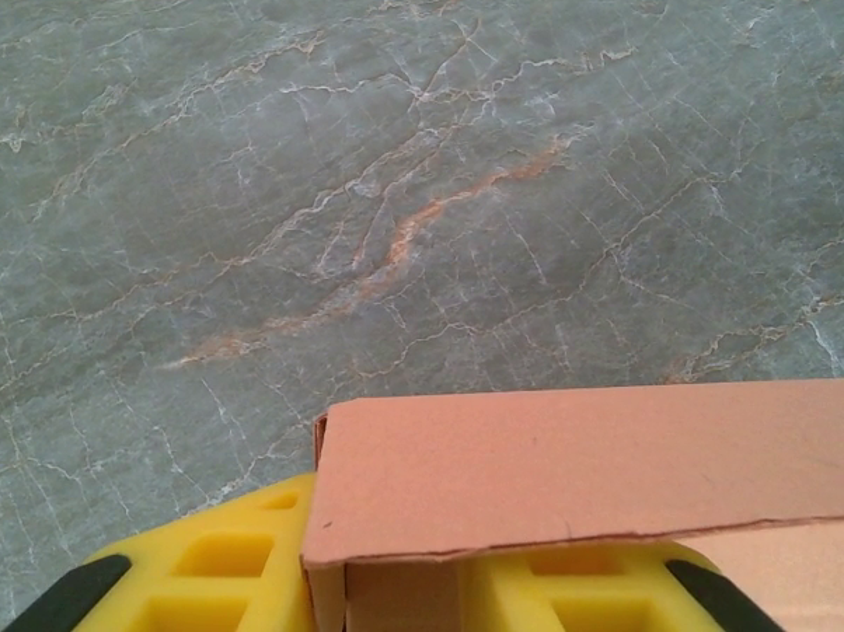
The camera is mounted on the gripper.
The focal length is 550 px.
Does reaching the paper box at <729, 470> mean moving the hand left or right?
Compared with the jaws, the paper box at <729, 470> is off to the right.
